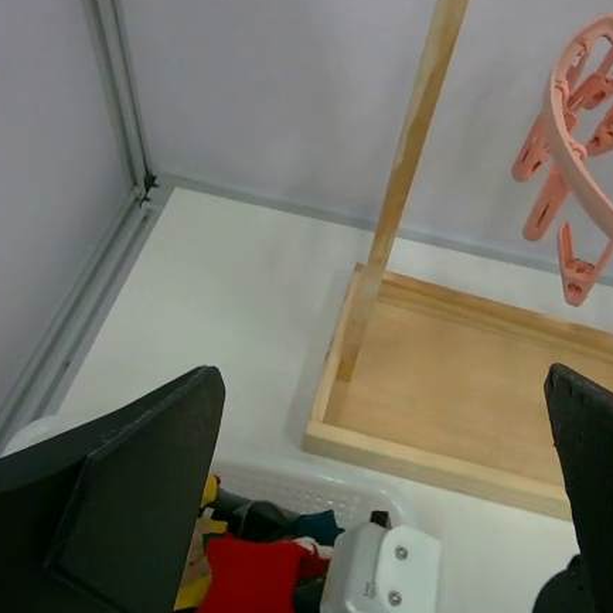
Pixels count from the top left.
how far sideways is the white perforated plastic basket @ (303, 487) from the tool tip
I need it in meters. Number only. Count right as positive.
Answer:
-0.07
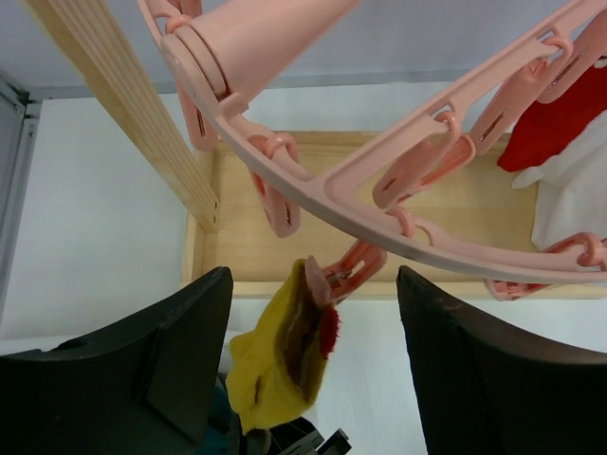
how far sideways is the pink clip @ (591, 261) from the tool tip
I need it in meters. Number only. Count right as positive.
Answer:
+0.10
